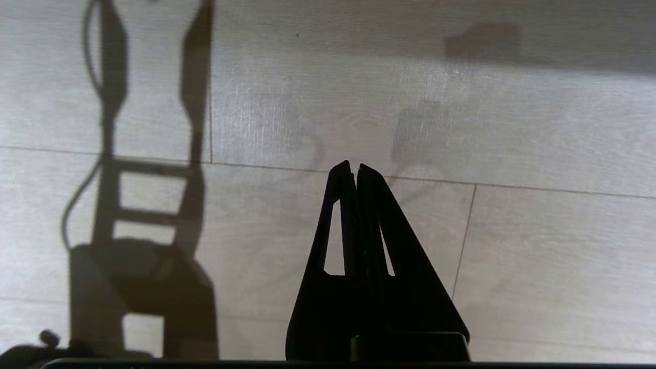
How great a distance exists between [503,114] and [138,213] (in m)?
0.41

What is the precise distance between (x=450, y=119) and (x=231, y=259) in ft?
0.94

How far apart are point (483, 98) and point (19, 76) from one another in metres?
0.47

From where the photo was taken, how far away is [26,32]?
0.33 metres

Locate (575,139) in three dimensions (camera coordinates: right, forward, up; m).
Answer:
(0.241, 0.321, 0.046)

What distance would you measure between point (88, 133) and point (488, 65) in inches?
16.46

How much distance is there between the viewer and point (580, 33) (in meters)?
0.29

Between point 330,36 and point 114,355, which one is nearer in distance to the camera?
point 330,36

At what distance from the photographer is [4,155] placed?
0.37m

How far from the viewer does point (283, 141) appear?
343mm

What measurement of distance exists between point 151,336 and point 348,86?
404 mm

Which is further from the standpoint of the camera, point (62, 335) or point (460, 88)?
point (62, 335)

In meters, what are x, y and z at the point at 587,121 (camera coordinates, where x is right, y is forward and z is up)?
(0.249, 0.315, 0.062)

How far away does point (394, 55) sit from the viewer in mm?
311

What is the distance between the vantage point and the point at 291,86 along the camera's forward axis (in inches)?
12.84

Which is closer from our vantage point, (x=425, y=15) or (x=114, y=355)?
(x=425, y=15)

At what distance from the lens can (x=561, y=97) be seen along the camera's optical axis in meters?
0.31

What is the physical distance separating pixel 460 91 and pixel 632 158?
185 millimetres

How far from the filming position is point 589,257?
0.36 m

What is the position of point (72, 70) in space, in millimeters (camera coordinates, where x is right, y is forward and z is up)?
(-266, 336, 118)

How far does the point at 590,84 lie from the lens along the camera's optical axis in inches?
12.00
